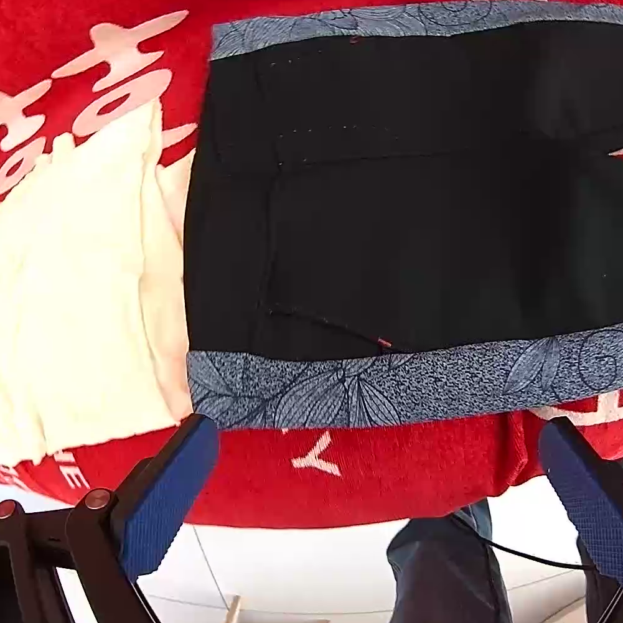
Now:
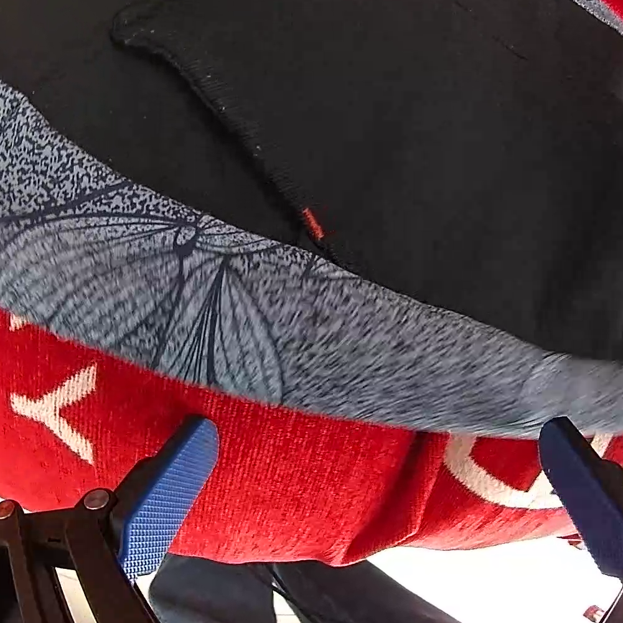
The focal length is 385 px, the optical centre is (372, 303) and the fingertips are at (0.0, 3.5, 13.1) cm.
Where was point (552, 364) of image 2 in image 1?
[533, 350]
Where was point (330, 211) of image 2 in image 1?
[389, 333]
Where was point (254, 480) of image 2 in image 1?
[416, 453]
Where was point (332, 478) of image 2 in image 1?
[457, 440]
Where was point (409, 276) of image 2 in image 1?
[435, 340]
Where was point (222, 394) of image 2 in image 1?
[378, 425]
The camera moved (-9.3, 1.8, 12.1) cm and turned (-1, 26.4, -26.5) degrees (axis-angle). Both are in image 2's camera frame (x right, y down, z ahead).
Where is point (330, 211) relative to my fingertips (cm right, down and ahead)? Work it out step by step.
Same point in image 1: (389, 333)
Lens distortion: small
Without the rotation = (389, 333) rotated by (1, -26.4, 26.5) degrees = (193, 290)
Parallax in x = 193 − 330 = -137 px
Pixels from centre = 193 − 372 = -179 px
Depth = (focal length × move right − pixels from centre × move ahead) / parallax = (385 × (-9.3) − (-179) × 12.1) / (-137) = (-3580.5 − (-2165.9)) / (-137) = -1414.6 / (-137) = 10.3 cm
Right of the camera = (x − centre x) × depth / focal length = (330 − 372) × 10.3 / 385 = -1.1 cm
Down from the camera = (y − centre y) × depth / focal length = (211 − 303) × 10.3 / 385 = -2.5 cm
From the fingertips = (right, down, depth) − fingertips = (-1.1, -2.5, 10.3) − (0.0, 3.5, 13.1) = (-1.1, -6.0, -2.8) cm
Would closing now pinch that exact spot? no
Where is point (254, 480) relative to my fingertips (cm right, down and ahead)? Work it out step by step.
Same point in image 1: (416, 453)
Lens distortion: too large to triangulate
Estimated depth ≈ 12.5 cm
Right of the camera ≈ -4.3 cm
Down from the camera ≈ 6.5 cm
From the fingertips = (right, down, depth) − fingertips = (-4.3, 6.5, 12.5) − (0.0, 3.5, 13.1) = (-4.3, 3.0, -0.6) cm
Would closing now pinch that exact spot? no
